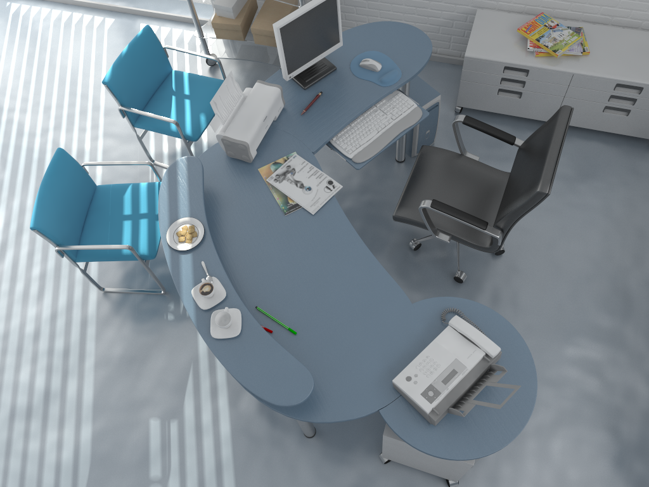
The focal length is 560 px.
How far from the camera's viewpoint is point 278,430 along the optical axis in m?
2.80

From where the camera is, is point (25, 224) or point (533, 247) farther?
point (25, 224)

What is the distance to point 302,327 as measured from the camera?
2.25 metres

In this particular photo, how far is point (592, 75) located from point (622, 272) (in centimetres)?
111

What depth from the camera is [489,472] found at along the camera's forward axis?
2.63 m

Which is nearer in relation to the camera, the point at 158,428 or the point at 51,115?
the point at 158,428

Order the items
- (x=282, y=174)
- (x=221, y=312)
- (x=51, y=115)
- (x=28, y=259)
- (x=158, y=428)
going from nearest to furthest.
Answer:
(x=221, y=312) → (x=282, y=174) → (x=158, y=428) → (x=28, y=259) → (x=51, y=115)

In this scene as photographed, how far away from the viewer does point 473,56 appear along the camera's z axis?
10.8 feet

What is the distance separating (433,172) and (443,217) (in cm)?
27

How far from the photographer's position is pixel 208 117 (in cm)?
334

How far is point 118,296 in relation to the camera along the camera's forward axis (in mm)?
3247

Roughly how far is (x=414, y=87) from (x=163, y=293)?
1.88 meters

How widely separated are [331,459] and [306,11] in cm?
211

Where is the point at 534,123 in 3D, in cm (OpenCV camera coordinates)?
(135, -77, 361)

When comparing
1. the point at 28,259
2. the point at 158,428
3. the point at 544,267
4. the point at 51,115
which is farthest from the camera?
the point at 51,115

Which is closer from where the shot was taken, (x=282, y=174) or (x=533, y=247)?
(x=282, y=174)

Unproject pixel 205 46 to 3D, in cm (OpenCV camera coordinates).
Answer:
(-84, -138, 394)

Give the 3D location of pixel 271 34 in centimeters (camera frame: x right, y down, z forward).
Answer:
(-34, -135, 364)

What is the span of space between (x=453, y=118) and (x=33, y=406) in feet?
9.85

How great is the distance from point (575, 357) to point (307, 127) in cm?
178

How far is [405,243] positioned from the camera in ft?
10.7

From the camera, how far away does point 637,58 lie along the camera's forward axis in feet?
10.4

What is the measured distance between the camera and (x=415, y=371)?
206cm
